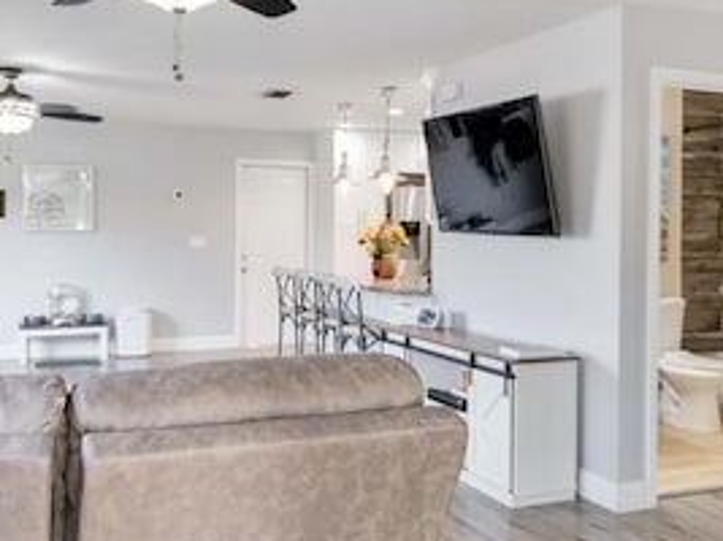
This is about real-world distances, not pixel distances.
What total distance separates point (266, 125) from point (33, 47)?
3814 millimetres

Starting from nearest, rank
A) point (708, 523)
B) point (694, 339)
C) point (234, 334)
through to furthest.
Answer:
point (708, 523) → point (694, 339) → point (234, 334)

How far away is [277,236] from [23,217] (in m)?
2.60

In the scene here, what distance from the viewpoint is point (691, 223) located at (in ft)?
23.6

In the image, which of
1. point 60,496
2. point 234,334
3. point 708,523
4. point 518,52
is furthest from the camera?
point 234,334

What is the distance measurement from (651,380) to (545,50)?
5.98 ft

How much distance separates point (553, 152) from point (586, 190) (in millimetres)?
322

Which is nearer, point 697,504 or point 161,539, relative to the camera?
point 161,539

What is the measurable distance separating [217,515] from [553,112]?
333 centimetres

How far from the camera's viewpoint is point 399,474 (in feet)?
5.94

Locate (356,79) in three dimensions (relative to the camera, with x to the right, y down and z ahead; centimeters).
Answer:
(-4, -138, 595)

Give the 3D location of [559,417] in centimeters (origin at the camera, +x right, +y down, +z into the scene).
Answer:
(98, 73, 418)

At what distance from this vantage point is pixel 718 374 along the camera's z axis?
17.6 ft

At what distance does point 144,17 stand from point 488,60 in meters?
2.01

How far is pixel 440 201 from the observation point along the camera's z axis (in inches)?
205

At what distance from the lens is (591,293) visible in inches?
165

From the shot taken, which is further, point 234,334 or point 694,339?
point 234,334

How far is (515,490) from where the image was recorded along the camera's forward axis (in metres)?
4.08

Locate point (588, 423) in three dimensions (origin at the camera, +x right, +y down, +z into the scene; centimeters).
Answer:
(114, 76, 422)

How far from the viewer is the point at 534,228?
4.40 m

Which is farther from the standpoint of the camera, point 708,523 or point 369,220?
point 369,220

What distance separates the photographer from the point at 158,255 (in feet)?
28.0

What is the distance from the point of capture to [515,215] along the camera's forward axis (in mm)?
4520
